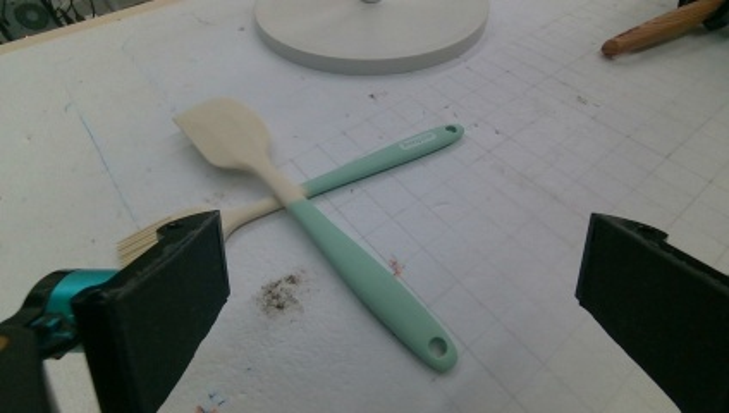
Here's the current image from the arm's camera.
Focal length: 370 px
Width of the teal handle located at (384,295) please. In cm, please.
1.7 centimetres
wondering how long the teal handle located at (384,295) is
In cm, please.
10.6 centimetres
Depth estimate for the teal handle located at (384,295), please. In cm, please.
16.2 centimetres
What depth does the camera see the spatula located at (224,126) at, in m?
0.221 metres
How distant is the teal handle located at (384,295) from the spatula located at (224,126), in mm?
139 millimetres
